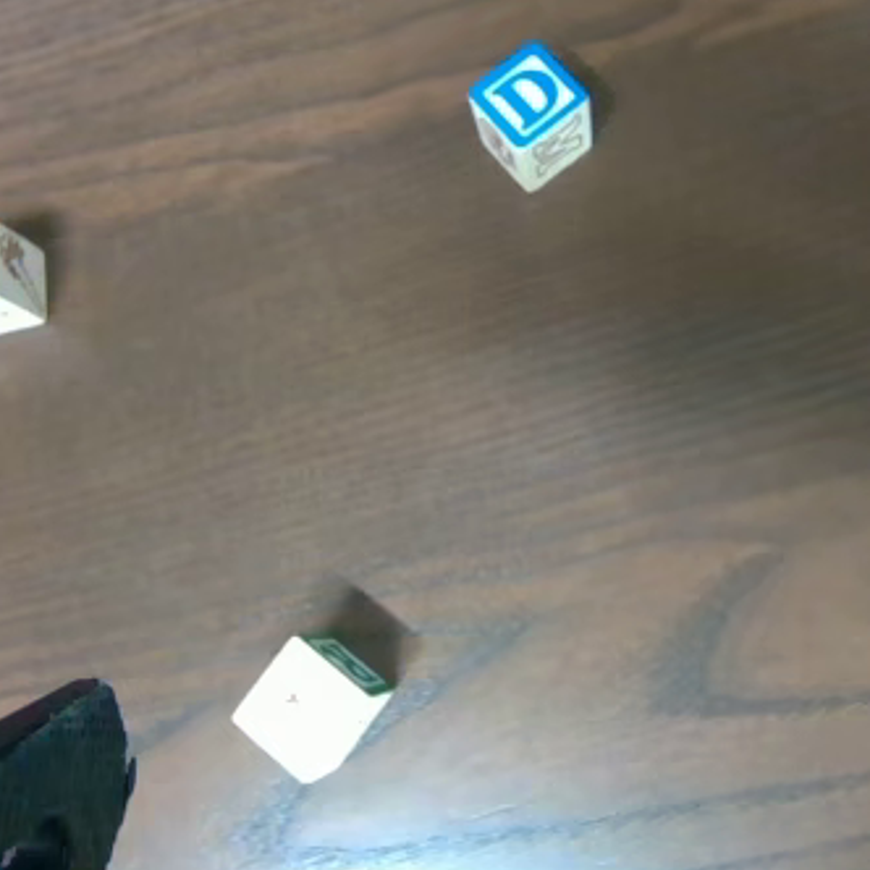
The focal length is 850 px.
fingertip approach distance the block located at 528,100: 22 centimetres
